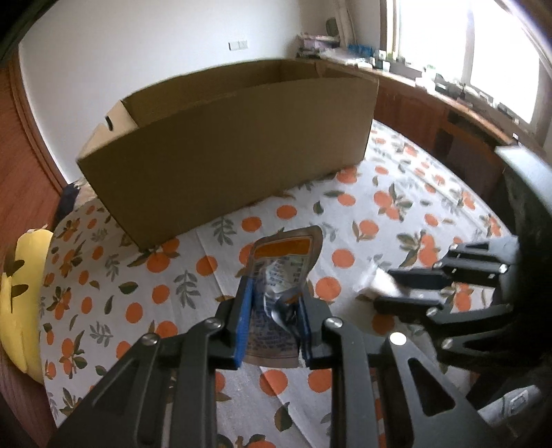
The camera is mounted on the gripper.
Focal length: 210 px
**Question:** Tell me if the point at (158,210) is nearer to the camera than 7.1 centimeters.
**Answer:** No

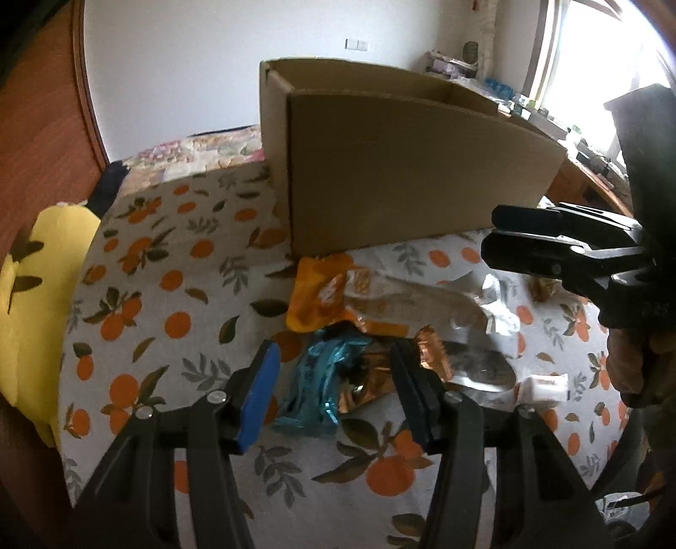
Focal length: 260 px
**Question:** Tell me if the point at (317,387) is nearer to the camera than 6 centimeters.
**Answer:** No

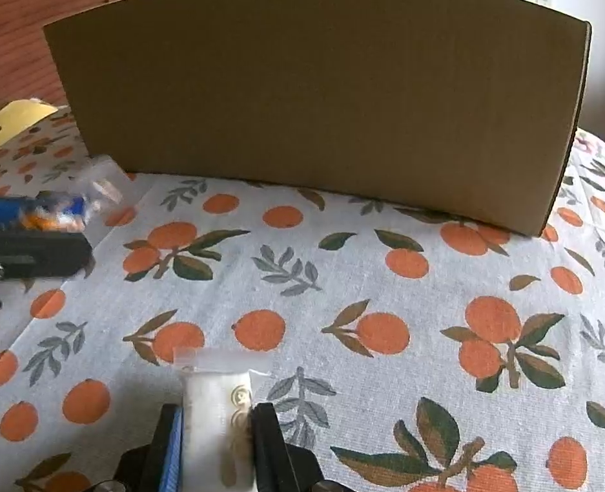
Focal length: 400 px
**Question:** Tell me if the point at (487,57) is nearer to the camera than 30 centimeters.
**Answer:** Yes

